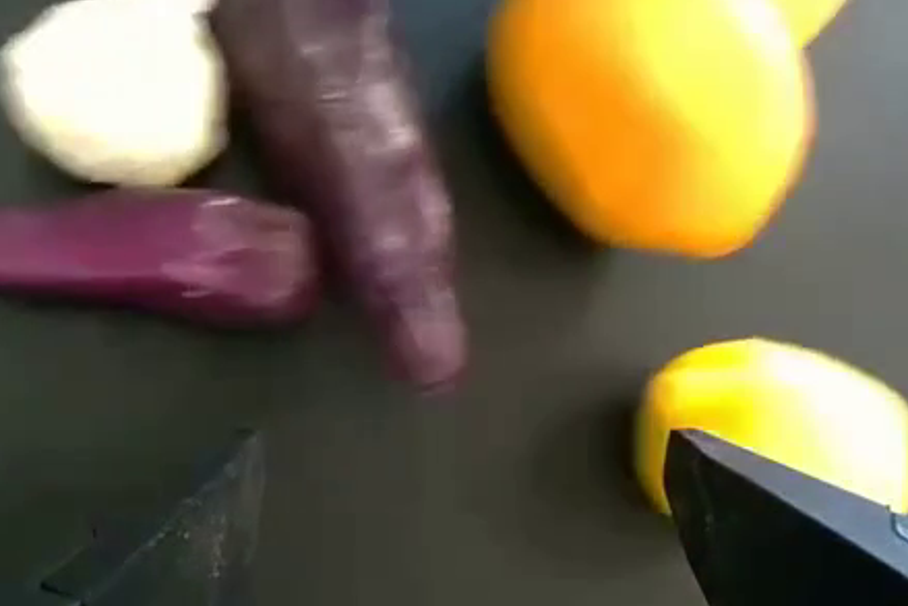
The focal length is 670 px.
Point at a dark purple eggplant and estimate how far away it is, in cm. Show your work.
Location: (319, 69)
Edges: (293, 197), (433, 156)
Size in pixels = sqrt((433 - 293)^2 + (197 - 156)^2) = 146 px
True size ≈ 2.8 cm
Distance from the camera = focal length * true size / size in pixels = 670 * 2.8 / 146 = 12.8 cm
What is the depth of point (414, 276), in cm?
12.2
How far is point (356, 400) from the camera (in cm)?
14.6
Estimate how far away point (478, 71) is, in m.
0.174
